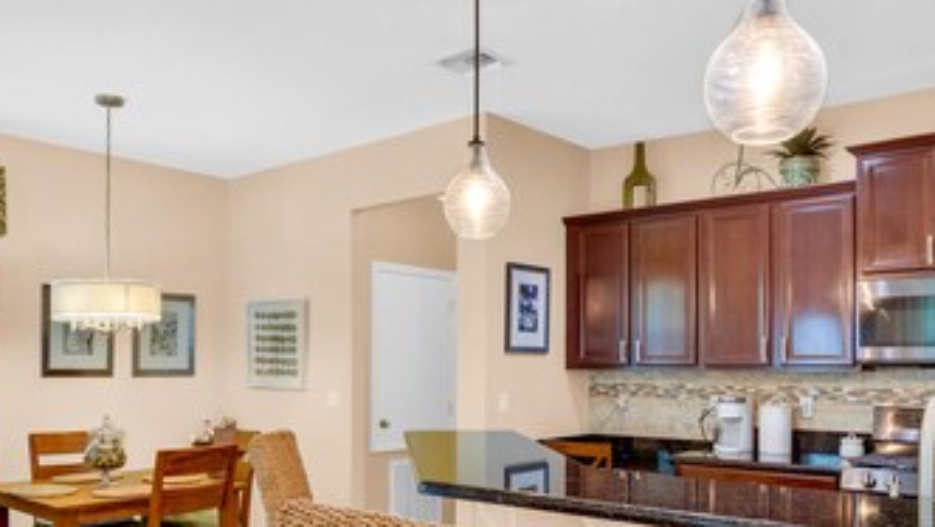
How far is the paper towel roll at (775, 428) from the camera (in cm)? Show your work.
Endpoints: (775, 399), (774, 463)
Real span ~ 34.1 cm
Span in pixels = sqrt((775 - 774)**2 + (463 - 399)**2) = 64 px
Focal length ~ 850 px
Depth = focal length * real span / span in pixels = 850 * 34.1 / 64 = 452.9 cm
